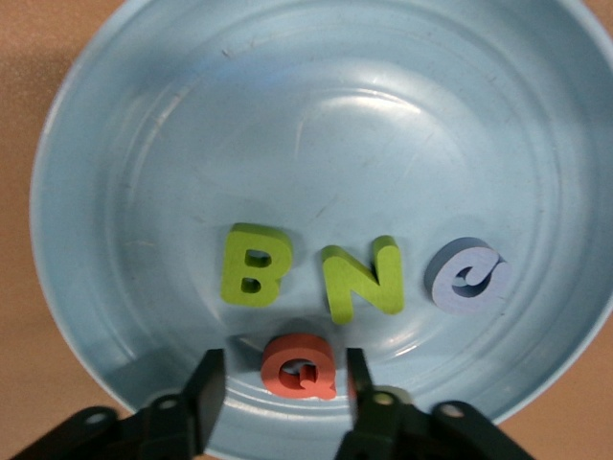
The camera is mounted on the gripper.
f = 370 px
Q1. Looking at this frame, should the TCP go left to align with the blue plate located at (428,124)?
[A] Yes
[B] No
A1. B

Q2. Do you need to move left to be aligned with the green letter located at (346,275)?
[A] Yes
[B] No
A2. B

Q3. Give me the depth of the blue plate located at (428,124).
[A] 6.1 centimetres
[B] 3.0 centimetres
[C] 25.8 centimetres
[D] 12.6 centimetres
A3. D

